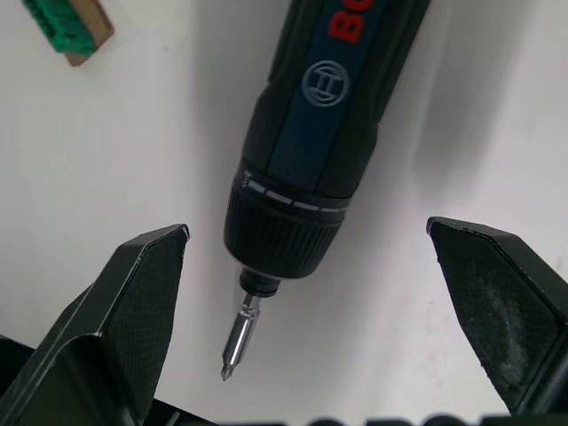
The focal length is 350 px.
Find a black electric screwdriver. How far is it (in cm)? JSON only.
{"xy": [342, 51], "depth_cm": 9.0}
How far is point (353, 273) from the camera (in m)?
0.14
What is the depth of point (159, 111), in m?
0.15
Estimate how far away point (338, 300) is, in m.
0.15
